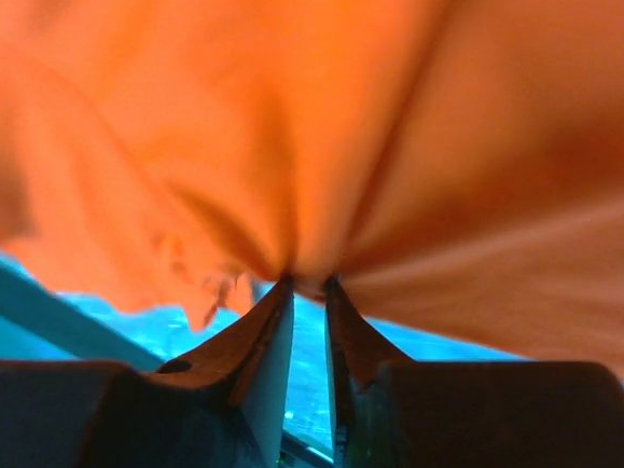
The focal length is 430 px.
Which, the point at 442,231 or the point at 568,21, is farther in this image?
the point at 442,231

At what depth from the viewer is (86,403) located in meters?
0.038

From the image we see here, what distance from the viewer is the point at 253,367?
0.092 meters

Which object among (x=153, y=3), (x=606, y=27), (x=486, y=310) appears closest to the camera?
(x=606, y=27)

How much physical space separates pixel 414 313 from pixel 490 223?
0.163 ft

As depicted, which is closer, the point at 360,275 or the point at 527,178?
the point at 527,178

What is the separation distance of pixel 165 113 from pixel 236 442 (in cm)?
8.3

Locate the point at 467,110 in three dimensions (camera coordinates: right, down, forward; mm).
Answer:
(32, -25, 86)

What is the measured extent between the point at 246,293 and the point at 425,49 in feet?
0.399

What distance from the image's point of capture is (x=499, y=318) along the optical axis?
0.438 feet

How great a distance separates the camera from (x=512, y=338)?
13.9 centimetres

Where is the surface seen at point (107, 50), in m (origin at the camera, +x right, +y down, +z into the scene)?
(-0.051, -0.046, 0.107)

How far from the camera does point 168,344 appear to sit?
0.277 m

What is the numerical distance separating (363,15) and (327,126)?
2.7cm

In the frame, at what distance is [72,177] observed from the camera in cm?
16.2

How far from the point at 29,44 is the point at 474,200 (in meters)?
0.126

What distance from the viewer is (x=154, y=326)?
0.258 metres

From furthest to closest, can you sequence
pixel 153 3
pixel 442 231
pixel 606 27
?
1. pixel 442 231
2. pixel 153 3
3. pixel 606 27

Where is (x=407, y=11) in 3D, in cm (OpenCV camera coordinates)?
(1.7, -3.9, 7.4)

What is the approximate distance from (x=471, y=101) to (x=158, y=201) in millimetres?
107

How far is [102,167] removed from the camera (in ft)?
0.485

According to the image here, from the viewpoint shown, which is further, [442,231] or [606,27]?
[442,231]

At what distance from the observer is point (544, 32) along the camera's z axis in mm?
71
